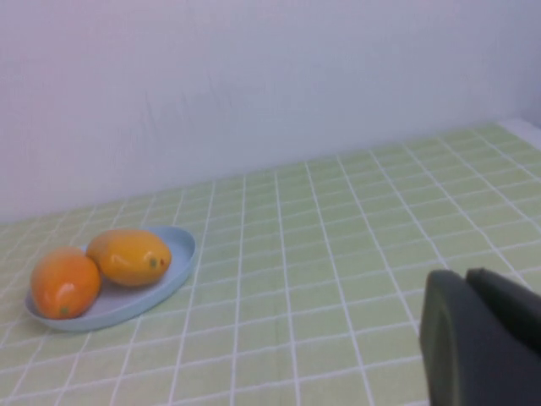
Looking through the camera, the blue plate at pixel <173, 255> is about 0.541 metres away.
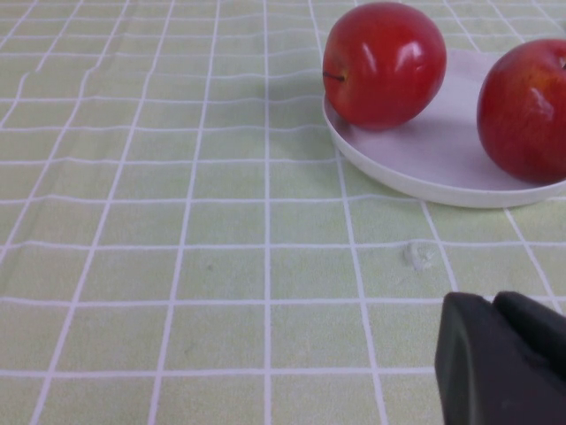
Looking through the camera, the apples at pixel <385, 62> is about 0.327 metres away.
